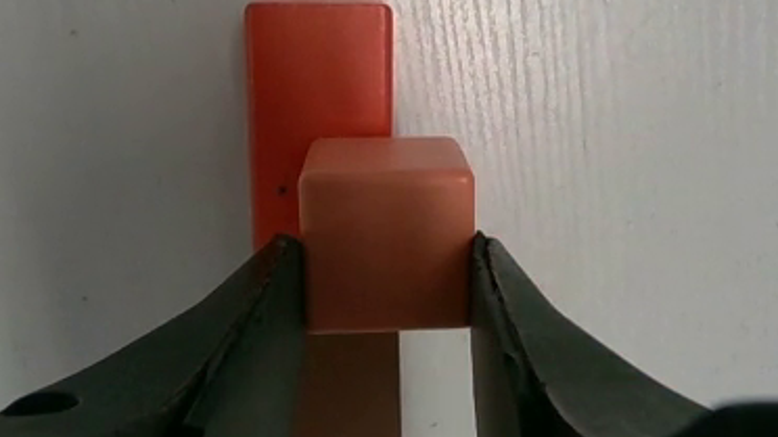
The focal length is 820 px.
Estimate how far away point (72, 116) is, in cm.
19.1
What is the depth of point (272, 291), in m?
0.114
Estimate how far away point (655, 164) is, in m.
0.213
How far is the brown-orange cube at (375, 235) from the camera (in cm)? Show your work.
Physical span ≈ 3.0 cm
Opposite edges: (302, 235), (473, 235)
Span in pixels = 473 - 302 = 171 px
Distance = focal length · physical span / span in pixels = 820 · 3.0 / 171 = 14.4 cm
